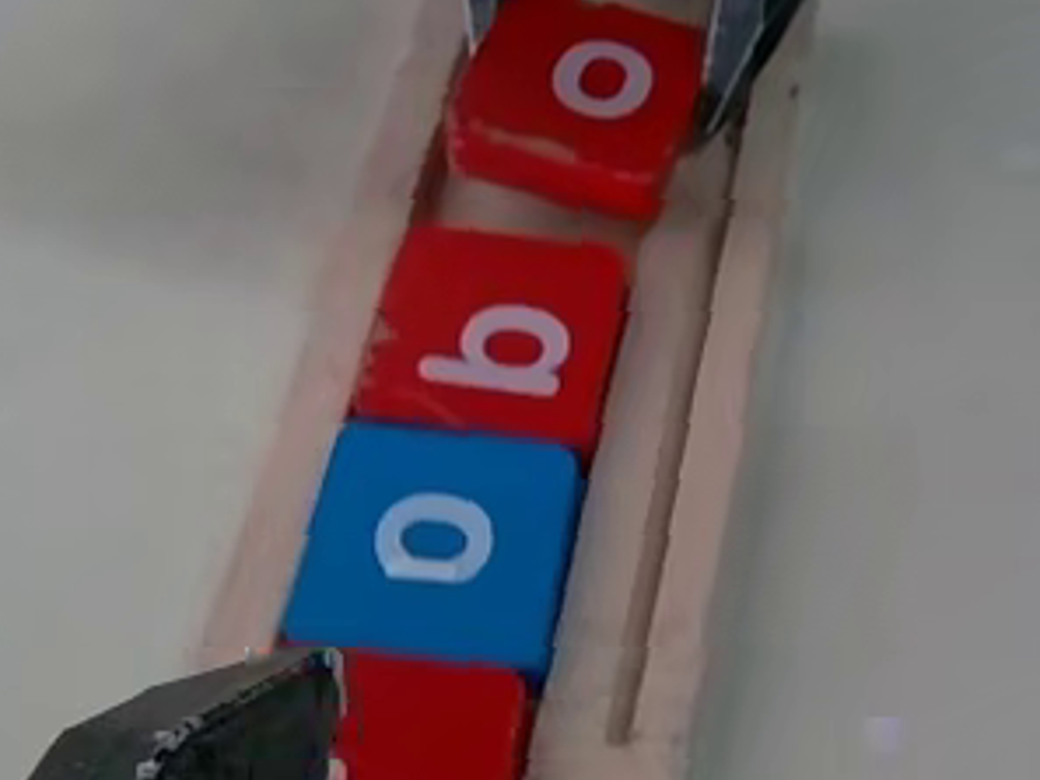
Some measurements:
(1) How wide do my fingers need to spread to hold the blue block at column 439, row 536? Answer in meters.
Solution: 0.032 meters.
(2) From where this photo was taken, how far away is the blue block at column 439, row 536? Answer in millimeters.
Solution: 170 millimeters.
